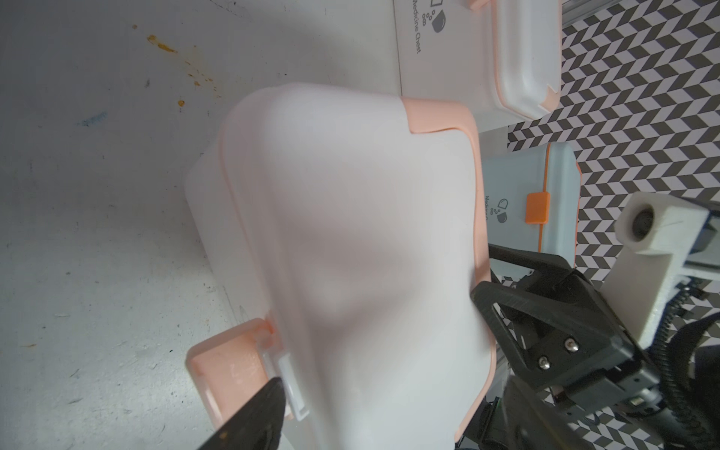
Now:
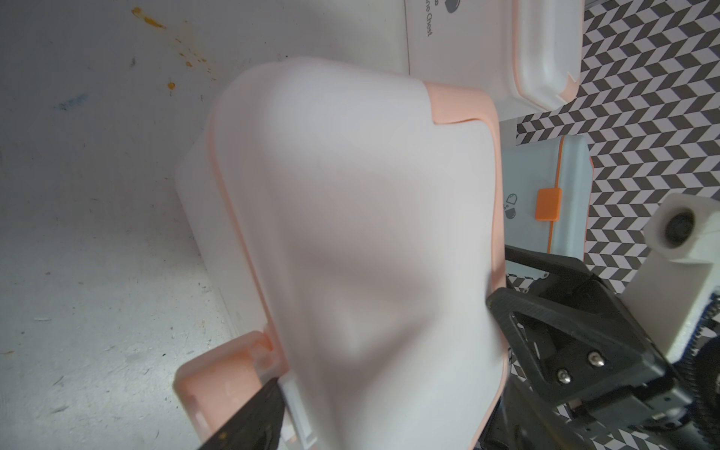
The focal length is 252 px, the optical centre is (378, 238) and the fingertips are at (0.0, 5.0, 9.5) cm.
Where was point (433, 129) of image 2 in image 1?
[412, 138]
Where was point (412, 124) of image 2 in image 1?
[393, 134]
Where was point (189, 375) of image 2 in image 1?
[198, 351]
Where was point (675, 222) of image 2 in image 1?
[640, 217]
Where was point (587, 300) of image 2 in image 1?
[569, 293]
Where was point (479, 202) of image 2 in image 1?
[460, 203]
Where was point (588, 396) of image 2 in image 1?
[567, 381]
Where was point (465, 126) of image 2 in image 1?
[443, 135]
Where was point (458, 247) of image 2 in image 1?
[440, 242]
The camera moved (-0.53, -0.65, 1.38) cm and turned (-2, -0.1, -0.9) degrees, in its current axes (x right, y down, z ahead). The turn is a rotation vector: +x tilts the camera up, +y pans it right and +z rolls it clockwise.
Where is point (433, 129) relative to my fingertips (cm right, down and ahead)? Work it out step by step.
In image 1: (412, 138)
Lens distortion: small
With the camera's turn undone = (412, 138) rotated by (2, 0.1, 0.9) degrees = (415, 128)
Parallax in x = 415 - 433 = -18 px
Pixels from centre = 415 - 378 = 37 px
Depth = (focal length · move right - pixels from centre · move ahead) / parallax = (252 · (-0.53) - 37 · 1.38) / (-18) = (-133.56 - 51.06) / (-18) = -184.62 / (-18) = 10.3 cm
Right of the camera ≈ 2.3 cm
Down from the camera ≈ -4.2 cm
Offset = (right, down, depth) - fingertips = (2.3, -4.2, 10.3) - (0.0, 5.0, 9.5) = (2.3, -9.2, 0.8) cm
Between the fingers? no
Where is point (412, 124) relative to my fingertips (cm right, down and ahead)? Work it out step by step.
In image 1: (393, 134)
Lens distortion: small
With the camera's turn undone = (393, 134) rotated by (2, 0.1, 0.9) degrees = (395, 124)
Parallax in x = 395 - 412 = -17 px
Pixels from centre = 395 - 378 = 17 px
Depth = (focal length · move right - pixels from centre · move ahead) / parallax = (252 · (-0.53) - 17 · 1.38) / (-17) = (-133.56 - 23.46) / (-17) = -157.02 / (-17) = 9.2 cm
Right of the camera ≈ 1.3 cm
Down from the camera ≈ -3.9 cm
Offset = (right, down, depth) - fingertips = (1.3, -3.9, 9.2) - (0.0, 5.0, 9.5) = (1.3, -8.9, -0.3) cm
Between the fingers? no
